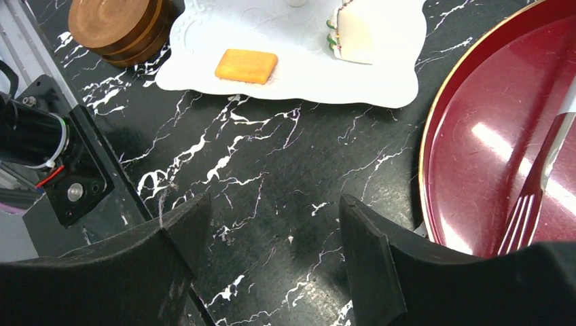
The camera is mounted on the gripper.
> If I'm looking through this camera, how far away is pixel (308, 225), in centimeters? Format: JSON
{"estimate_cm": 25.0}
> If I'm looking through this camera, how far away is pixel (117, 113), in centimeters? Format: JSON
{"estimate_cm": 33.2}
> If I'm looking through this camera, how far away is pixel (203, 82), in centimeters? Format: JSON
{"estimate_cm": 29.1}
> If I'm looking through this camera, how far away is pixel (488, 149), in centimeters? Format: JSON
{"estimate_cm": 22.5}
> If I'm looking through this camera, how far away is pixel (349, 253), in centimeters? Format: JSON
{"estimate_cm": 12.5}
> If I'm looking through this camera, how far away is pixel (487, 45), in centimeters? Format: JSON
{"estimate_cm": 22.9}
